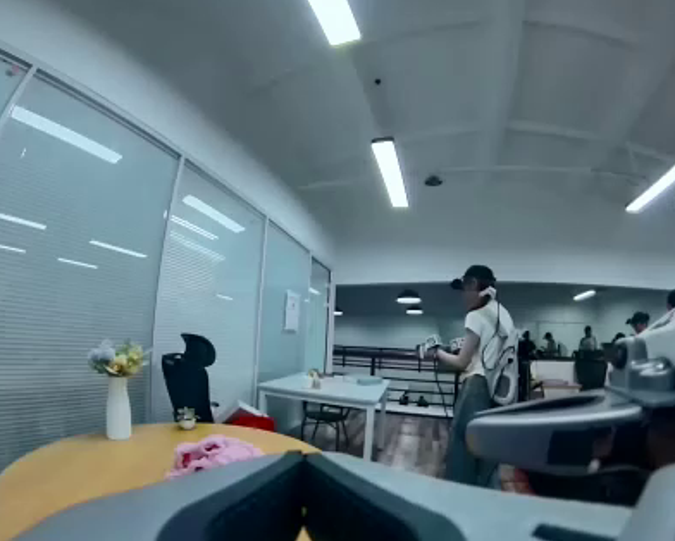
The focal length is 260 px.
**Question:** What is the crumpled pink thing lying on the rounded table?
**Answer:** It looks like a bunched-up piece of pink cloth.

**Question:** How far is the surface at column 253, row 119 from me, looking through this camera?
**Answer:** Around 250 centimeters.

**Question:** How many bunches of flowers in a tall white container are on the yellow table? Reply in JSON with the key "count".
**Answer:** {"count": 1}

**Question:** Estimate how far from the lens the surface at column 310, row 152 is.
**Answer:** Approximately 328 centimeters.

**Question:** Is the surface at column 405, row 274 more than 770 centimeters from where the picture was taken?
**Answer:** no

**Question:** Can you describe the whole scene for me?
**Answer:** This is an indoor workspace with glass partitions and blinds on the left and long bright lights on the ceiling. A rounded yellow-orange table with flowers and a pink cloth is in front, with a white table and a chair behind it. A person in a dark cap and white top stands holding some equipment, and more people are visible in the background on the right.

